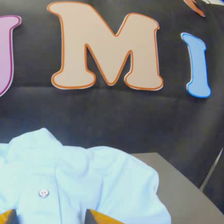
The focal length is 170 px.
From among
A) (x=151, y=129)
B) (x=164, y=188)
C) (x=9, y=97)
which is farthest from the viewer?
(x=151, y=129)

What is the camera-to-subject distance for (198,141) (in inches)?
26.35

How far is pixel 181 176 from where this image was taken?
25.9 centimetres

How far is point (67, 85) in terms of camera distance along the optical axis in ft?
1.476

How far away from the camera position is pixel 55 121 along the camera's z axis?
0.465 meters

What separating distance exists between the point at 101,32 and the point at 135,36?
0.109 metres

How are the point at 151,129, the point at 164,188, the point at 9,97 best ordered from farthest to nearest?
the point at 151,129, the point at 9,97, the point at 164,188

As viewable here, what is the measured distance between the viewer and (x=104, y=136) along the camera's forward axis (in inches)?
20.51

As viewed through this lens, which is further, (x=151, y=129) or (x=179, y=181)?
(x=151, y=129)

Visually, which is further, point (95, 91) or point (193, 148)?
point (193, 148)

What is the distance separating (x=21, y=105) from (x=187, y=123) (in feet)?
1.945

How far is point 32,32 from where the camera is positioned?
1.278ft

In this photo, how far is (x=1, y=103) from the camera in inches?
15.95

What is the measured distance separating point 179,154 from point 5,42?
2.463ft

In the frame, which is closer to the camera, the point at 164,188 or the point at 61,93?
the point at 164,188

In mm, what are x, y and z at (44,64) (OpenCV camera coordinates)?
(-169, -156, 419)

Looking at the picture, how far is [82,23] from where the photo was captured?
42.3cm

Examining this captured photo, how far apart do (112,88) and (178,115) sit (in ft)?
0.921

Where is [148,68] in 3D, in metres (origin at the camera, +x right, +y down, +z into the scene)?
(0.121, -0.159, 0.513)

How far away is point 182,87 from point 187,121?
145 mm

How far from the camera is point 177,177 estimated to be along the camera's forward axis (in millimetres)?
257

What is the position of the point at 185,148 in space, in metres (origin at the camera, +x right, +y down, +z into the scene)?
(0.315, 0.146, 0.649)

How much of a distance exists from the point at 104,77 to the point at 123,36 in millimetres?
164
